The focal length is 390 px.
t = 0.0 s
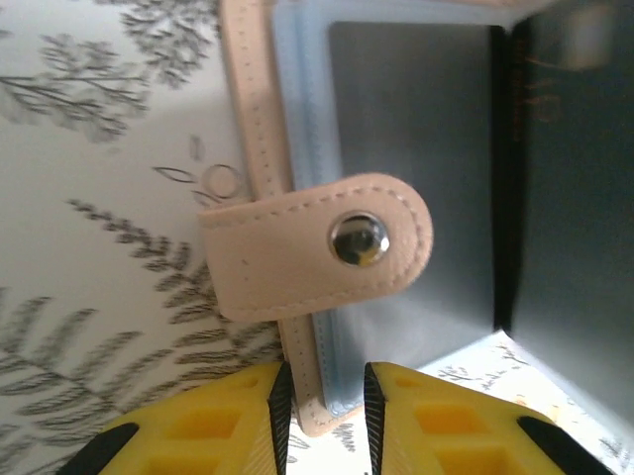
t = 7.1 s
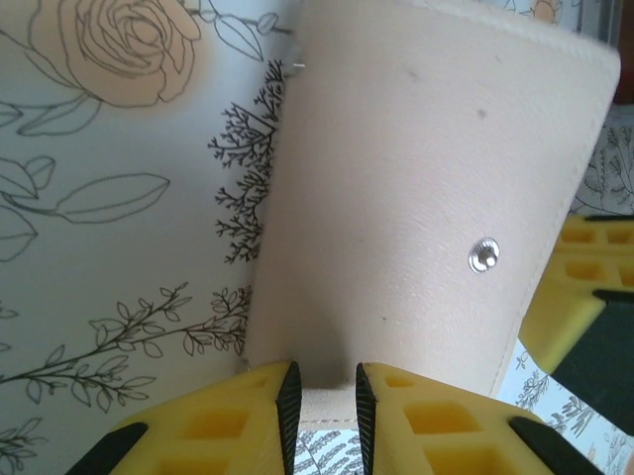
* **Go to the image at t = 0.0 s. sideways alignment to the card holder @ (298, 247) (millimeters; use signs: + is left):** +6
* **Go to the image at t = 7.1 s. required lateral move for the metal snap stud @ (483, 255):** right
